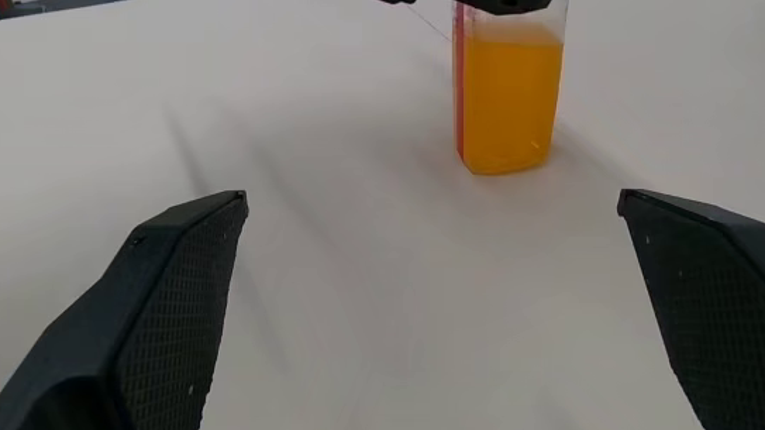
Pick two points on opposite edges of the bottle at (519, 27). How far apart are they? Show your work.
True size ~ 5.8 cm
Edges: (455, 21), (563, 32)
Size in the image = sqrt((563 - 455)**2 + (32 - 21)**2) = 109 px
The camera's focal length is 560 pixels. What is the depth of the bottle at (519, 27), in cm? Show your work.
Depth = focal length * true size / size in the image = 560 * 5.8 / 109 = 29.8 cm
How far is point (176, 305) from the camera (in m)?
0.071
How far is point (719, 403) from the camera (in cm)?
7.4
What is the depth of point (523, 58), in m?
0.292
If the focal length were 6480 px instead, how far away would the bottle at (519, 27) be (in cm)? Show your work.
Depth = focal length * true size / size in the image = 6480 * 5.8 / 109 = 344.8 cm
